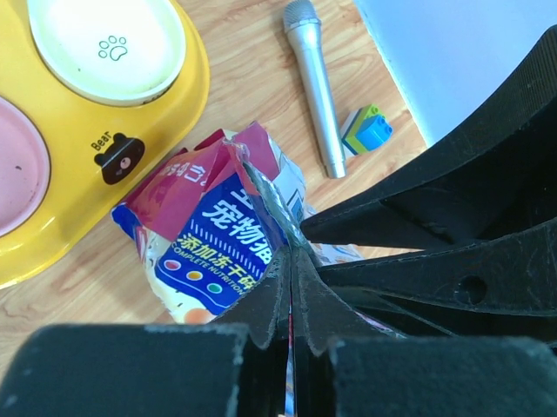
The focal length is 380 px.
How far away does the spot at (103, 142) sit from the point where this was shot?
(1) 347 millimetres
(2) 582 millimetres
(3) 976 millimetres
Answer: (1)
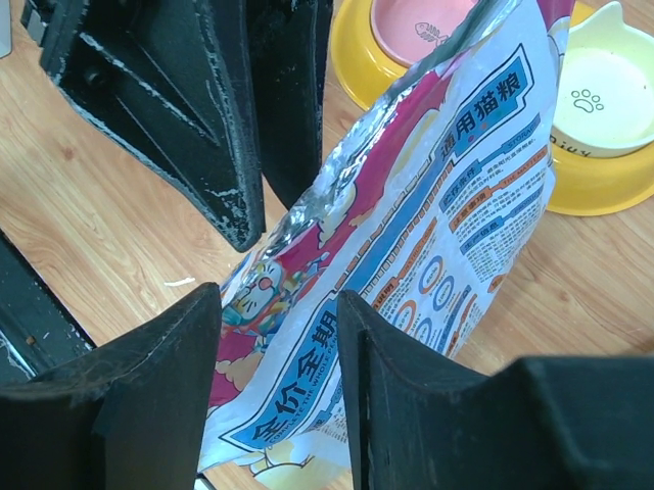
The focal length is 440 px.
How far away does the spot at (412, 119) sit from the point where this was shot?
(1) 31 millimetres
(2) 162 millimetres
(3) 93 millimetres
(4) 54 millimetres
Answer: (2)
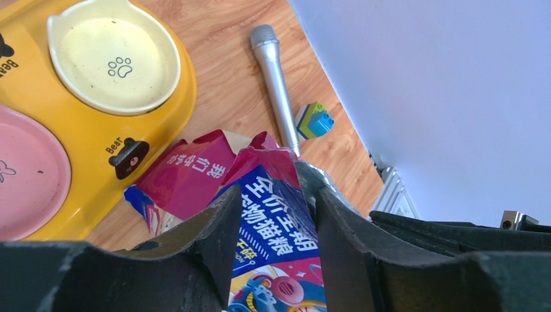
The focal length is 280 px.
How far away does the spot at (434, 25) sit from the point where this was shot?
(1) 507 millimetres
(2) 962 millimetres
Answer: (1)
